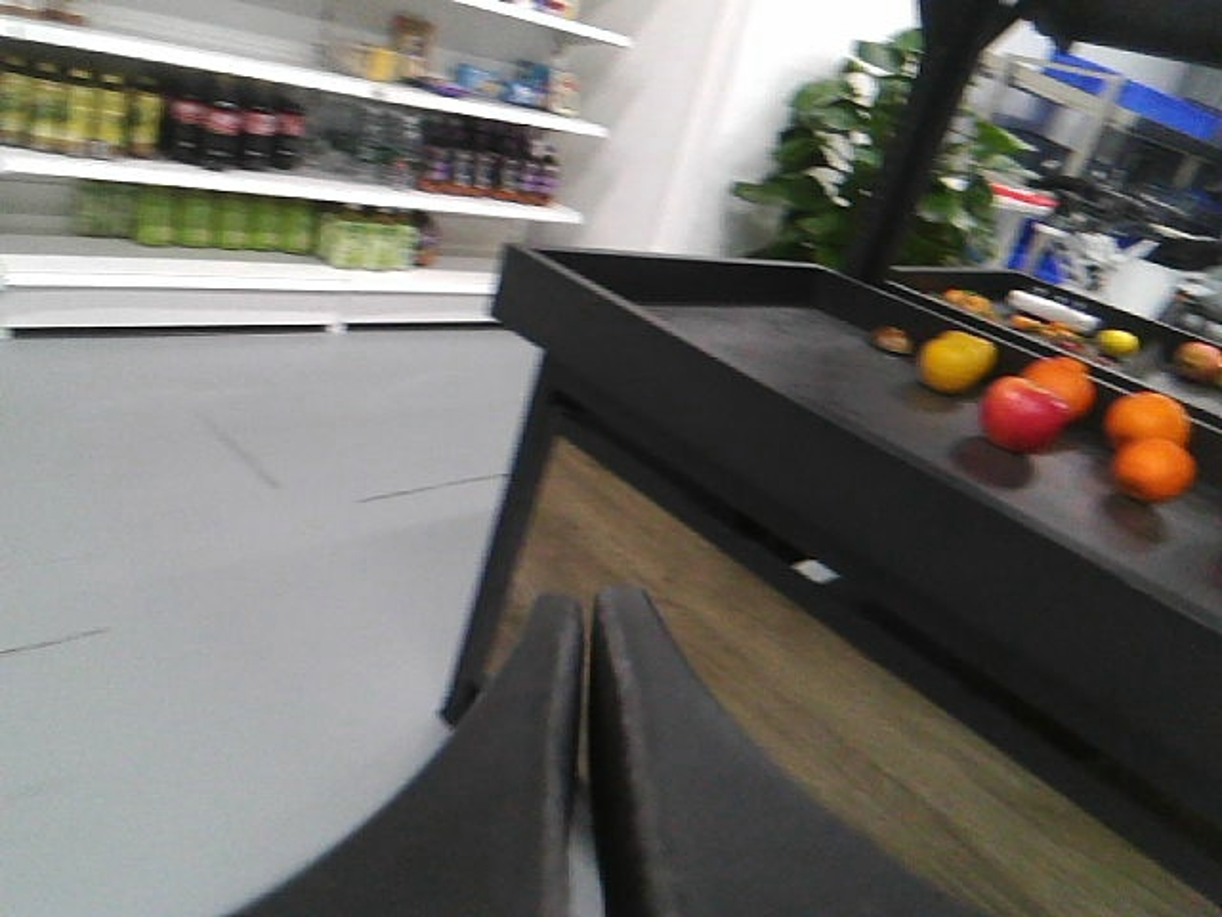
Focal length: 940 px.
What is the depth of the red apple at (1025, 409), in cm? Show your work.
Physical size ≈ 8.4 cm
Edges: (1006, 447), (1037, 386)
Size in pixels = √((1037 - 1006)² + (447 - 386)²) = 68 px
Distance = focal length × physical size / size in pixels = 940 × 8.4 / 68 = 116.1 cm
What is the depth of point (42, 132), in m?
2.292
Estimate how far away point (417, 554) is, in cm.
187.3
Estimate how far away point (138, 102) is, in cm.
241.7
